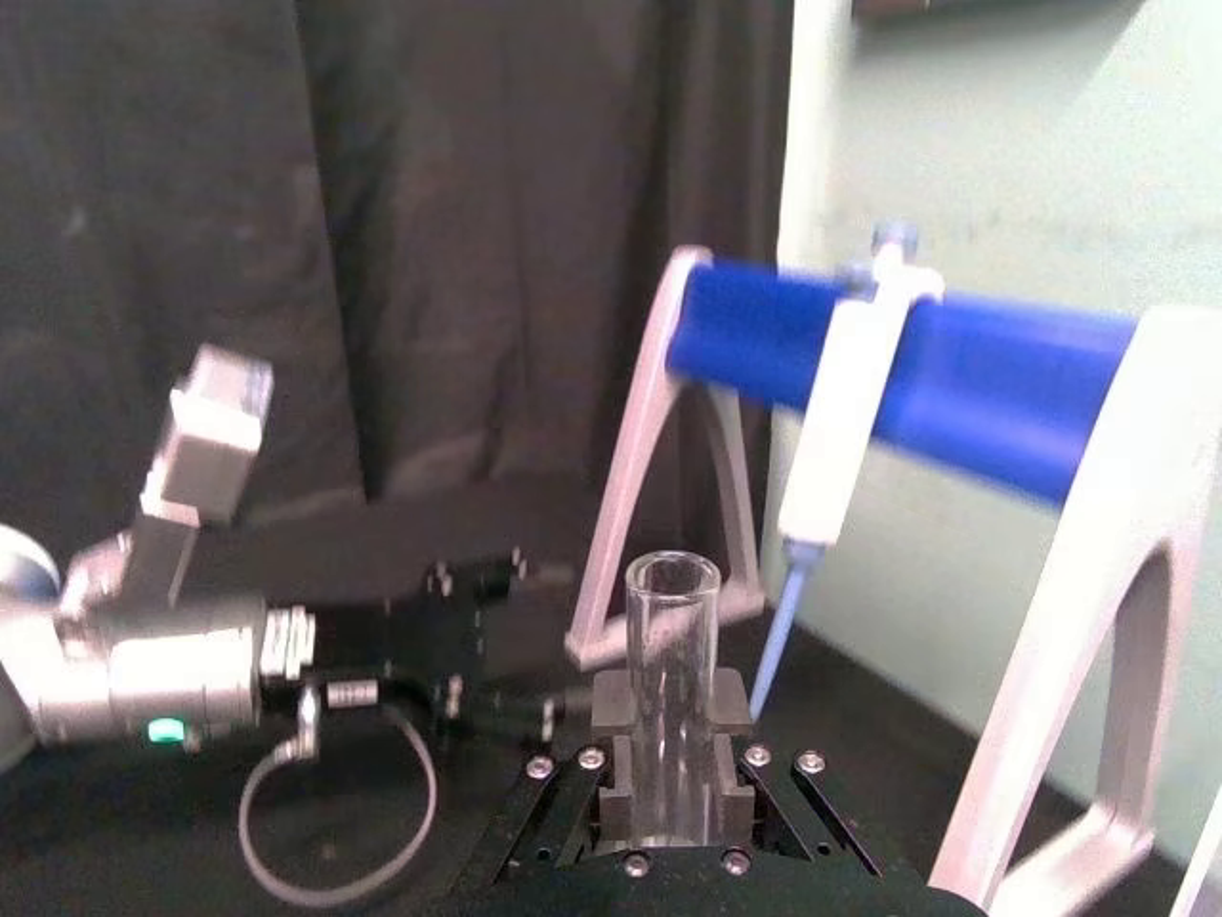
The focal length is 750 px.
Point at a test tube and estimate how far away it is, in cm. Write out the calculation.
Position in the image: (673, 583)
Edges: (634, 698), (709, 698)
Size in pixels = 709 - 634 = 75 px
Real size ≈ 1.4 cm
Distance from the camera = focal length * real size / size in pixels = 750 * 1.4 / 75 = 14.0 cm
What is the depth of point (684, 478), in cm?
95.2
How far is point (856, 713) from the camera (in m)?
0.48
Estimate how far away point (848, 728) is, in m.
0.47
